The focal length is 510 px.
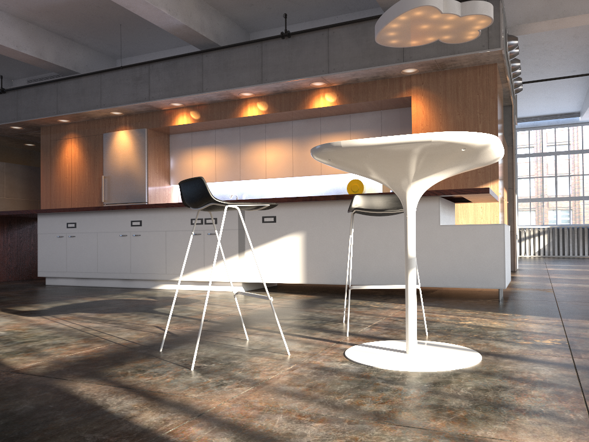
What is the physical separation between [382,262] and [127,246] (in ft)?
10.1

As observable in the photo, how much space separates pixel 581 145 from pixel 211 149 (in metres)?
10.8

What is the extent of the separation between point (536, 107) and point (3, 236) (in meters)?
12.5

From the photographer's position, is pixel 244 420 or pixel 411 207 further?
pixel 411 207

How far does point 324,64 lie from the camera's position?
22.1 ft

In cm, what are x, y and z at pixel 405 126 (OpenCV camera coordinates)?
(129, -153, 735)

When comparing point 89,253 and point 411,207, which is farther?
point 89,253

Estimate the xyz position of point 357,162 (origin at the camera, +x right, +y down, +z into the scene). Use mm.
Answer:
(177, -301, 2187)

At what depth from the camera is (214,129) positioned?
28.3 feet

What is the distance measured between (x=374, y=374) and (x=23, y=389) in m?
1.32

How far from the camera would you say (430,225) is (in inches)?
179

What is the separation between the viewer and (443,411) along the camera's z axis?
1590 millimetres

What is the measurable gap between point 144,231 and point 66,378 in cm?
400

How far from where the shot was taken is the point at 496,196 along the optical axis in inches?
196

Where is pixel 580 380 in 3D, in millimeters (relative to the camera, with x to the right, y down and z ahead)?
(991, 557, 1912)

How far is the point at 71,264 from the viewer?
6312 millimetres

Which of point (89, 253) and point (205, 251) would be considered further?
point (89, 253)

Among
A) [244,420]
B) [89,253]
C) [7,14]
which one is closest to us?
[244,420]

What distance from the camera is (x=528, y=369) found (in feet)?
6.85

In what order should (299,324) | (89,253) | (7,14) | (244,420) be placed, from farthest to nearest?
(7,14)
(89,253)
(299,324)
(244,420)

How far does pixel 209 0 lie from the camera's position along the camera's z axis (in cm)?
727

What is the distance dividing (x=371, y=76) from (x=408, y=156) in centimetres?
507

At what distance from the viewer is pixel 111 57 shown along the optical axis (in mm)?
9444
